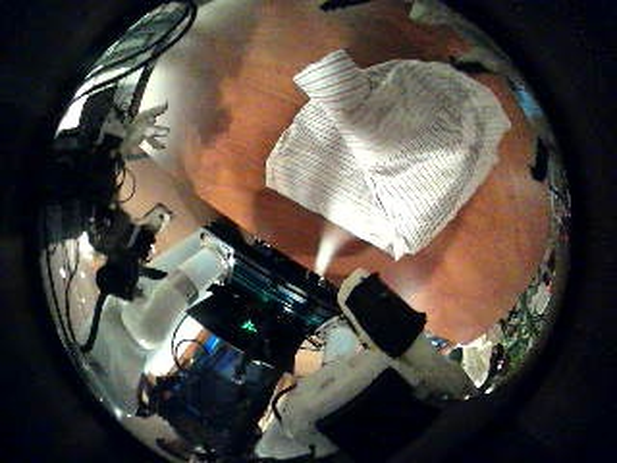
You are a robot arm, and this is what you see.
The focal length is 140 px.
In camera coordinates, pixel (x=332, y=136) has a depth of 13.7 centimetres.
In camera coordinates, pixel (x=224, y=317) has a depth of 38.8 centimetres.
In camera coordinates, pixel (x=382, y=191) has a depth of 14.7 centimetres.
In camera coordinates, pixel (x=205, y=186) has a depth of 24.0 centimetres.
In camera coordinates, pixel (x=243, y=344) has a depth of 32.7 centimetres.
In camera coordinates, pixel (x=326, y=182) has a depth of 16.2 centimetres.
